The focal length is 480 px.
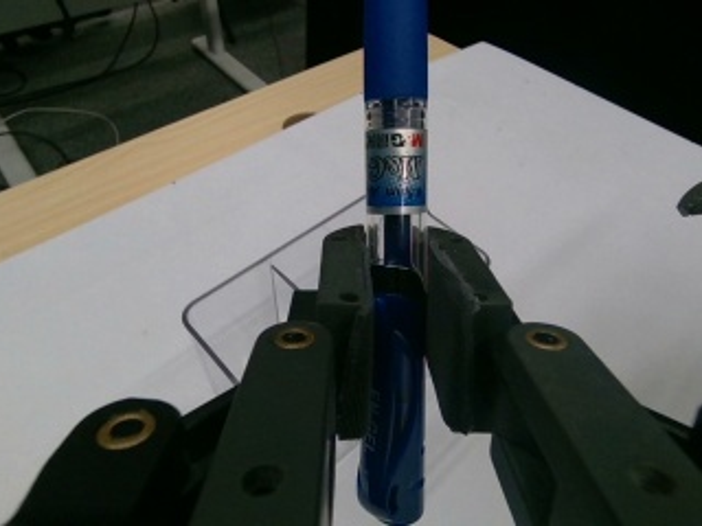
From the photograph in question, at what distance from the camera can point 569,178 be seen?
1.314ft

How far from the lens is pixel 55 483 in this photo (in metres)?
0.053

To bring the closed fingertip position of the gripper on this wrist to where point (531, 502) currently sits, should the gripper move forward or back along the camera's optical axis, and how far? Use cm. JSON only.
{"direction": "back", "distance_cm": 4.4}

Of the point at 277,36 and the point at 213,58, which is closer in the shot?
the point at 213,58

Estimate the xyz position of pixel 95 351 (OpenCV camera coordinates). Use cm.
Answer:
(-15.0, 5.2, 28.2)

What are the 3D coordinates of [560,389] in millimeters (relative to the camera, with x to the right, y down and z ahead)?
(28, 17, 62)

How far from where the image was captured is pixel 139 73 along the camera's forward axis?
164.4cm

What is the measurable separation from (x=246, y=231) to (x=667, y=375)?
291 millimetres

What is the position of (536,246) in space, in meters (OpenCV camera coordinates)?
(0.137, -0.012, 0.348)

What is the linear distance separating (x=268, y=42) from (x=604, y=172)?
1676 mm

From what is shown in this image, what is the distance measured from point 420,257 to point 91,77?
73.36 inches

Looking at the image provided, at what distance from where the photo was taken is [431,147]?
0.417 m

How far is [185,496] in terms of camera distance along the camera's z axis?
0.064 m

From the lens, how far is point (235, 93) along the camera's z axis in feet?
5.240

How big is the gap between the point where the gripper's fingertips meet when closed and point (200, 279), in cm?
23.5

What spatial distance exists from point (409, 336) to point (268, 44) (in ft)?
6.312

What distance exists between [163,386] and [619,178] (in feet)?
1.280

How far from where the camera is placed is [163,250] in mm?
332

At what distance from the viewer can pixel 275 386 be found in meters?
0.064

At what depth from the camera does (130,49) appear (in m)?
1.744

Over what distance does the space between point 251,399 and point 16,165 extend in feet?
4.997

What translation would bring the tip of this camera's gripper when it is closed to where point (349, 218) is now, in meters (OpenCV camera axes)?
(-0.013, -0.024, 0.121)

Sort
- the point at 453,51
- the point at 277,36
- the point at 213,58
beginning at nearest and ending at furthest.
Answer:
1. the point at 453,51
2. the point at 213,58
3. the point at 277,36

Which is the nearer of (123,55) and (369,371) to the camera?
(369,371)

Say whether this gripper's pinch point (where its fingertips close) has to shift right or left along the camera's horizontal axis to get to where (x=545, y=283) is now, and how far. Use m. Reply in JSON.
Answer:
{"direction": "right", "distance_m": 0.122}

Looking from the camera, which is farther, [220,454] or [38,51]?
[38,51]

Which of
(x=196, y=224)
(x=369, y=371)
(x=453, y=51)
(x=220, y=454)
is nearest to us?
(x=220, y=454)
